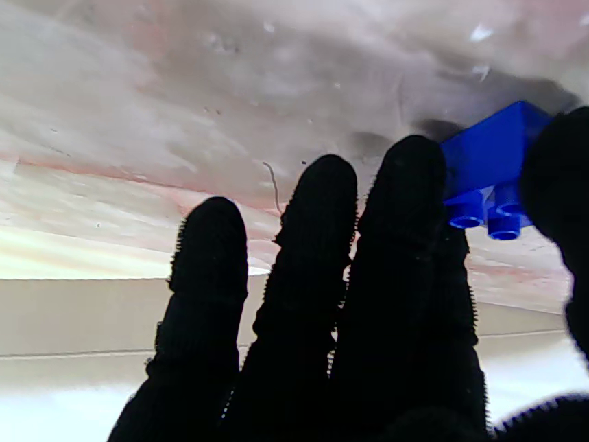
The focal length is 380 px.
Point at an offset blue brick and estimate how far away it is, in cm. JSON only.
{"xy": [485, 150], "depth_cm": 9.7}
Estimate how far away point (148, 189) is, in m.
0.181
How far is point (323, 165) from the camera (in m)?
0.099
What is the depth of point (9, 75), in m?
0.105
